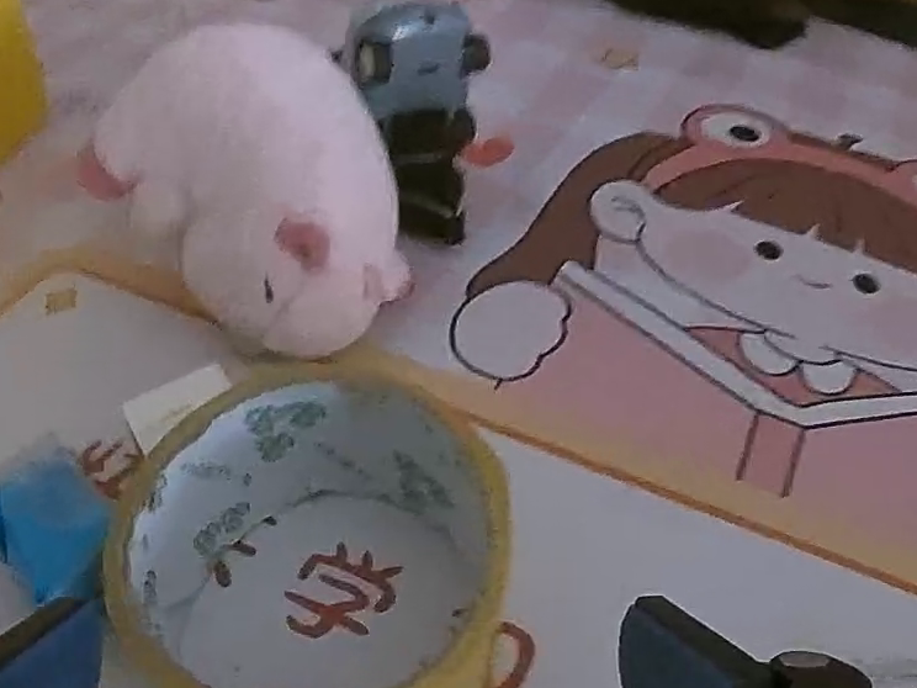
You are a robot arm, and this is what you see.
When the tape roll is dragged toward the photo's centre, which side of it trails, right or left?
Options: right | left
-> left
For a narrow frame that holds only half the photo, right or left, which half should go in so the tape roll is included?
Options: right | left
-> left
